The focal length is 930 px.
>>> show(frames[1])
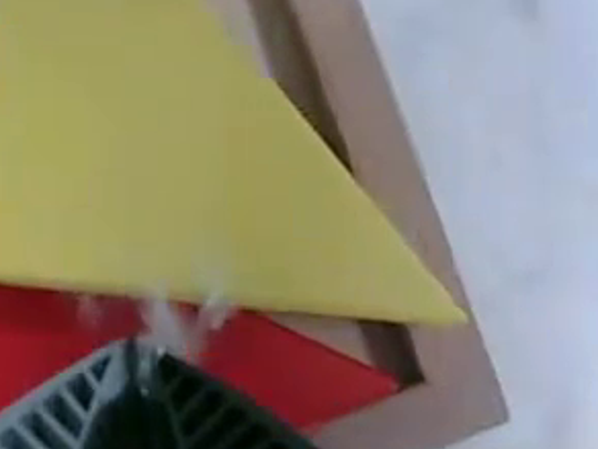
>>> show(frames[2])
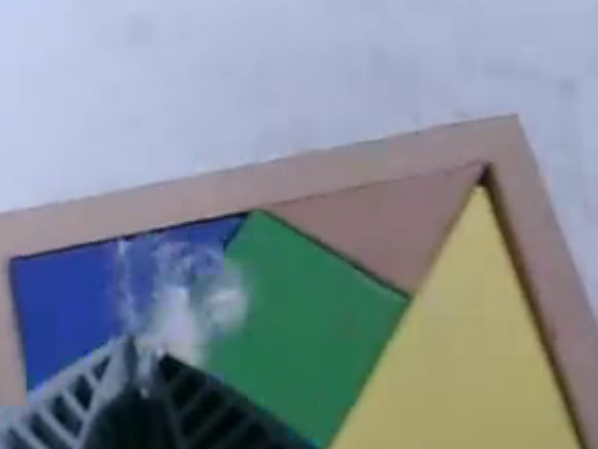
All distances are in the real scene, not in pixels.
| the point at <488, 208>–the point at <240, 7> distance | 2.5 inches |
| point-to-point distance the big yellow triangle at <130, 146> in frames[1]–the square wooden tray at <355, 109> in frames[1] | 1.2 inches |
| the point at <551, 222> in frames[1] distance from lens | 5.4 inches |
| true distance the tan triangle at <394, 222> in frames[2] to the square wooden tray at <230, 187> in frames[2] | 1.2 inches |
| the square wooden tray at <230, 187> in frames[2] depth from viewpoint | 6.7 inches |
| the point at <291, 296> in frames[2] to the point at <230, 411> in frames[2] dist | 2.0 inches |
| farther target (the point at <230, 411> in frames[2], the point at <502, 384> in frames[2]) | the point at <502, 384> in frames[2] |
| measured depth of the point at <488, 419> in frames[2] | 6.6 inches |
